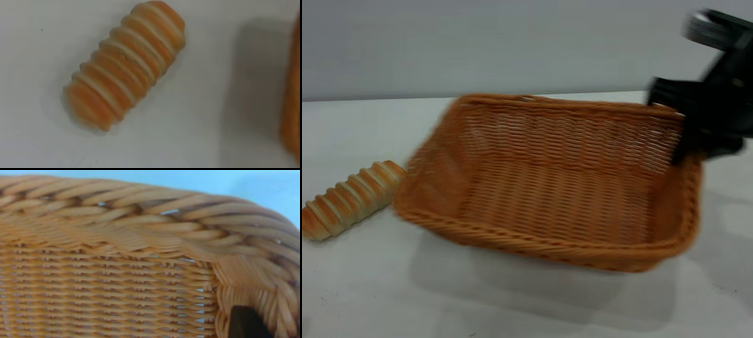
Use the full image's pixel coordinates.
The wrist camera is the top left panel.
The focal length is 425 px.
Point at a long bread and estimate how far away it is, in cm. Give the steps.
Position in the image: (125, 63)
Endpoints: (77, 120), (174, 10)
Apparent span = √((174 - 77)² + (120 - 10)²) = 147 px
Physical span ≈ 11.5 cm
Distance = focal length · physical span / apparent span = 425 · 11.5 / 147 = 33.2 cm
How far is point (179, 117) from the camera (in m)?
0.372
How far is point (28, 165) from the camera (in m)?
0.329
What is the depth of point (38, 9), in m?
0.381
